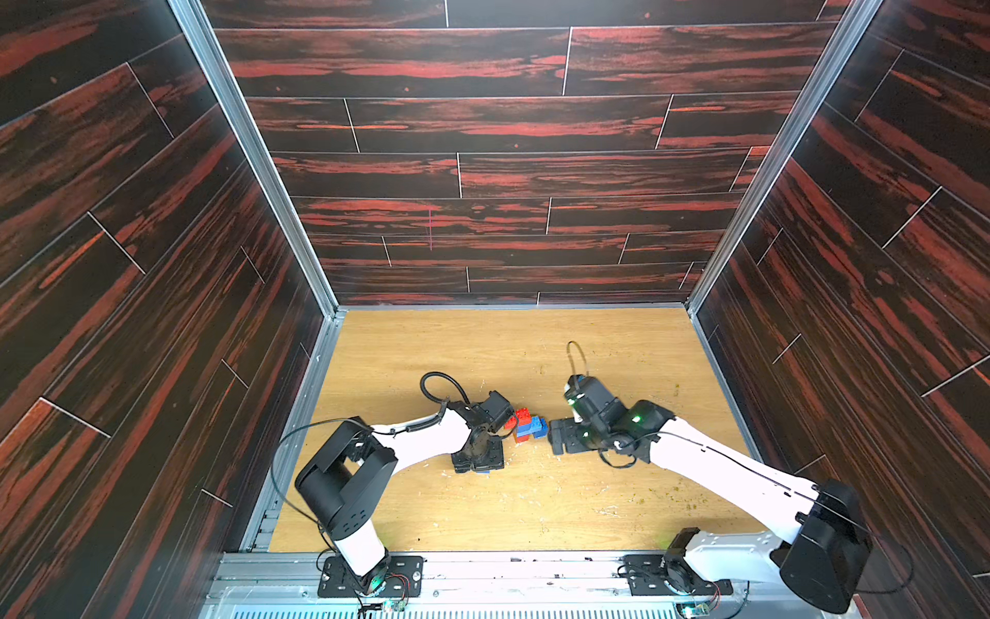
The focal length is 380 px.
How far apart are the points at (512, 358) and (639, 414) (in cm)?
55.9
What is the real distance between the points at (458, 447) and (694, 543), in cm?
43.5
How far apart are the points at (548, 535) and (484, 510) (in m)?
0.15
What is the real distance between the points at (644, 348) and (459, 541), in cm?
73.5
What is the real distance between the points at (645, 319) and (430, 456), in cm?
88.3
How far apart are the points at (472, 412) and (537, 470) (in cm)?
31.1
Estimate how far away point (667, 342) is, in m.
1.14
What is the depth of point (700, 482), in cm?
50.9
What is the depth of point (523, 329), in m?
1.17
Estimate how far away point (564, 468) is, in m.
0.90
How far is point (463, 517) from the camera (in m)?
0.83
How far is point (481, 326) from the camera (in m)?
1.18
